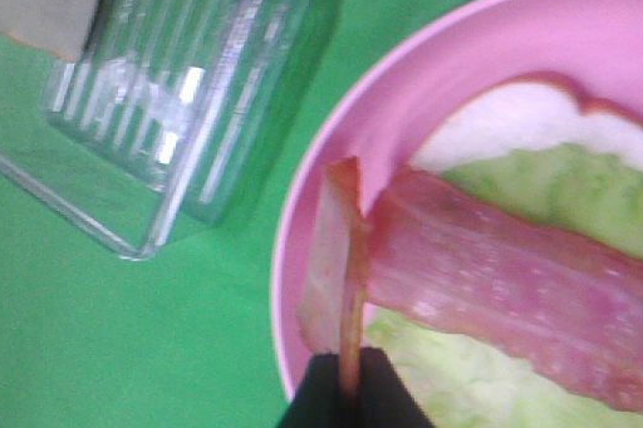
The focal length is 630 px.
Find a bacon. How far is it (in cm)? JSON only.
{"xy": [636, 335], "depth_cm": 18.1}
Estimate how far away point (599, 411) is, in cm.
19.1
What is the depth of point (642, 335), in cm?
18.1
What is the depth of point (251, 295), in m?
0.277
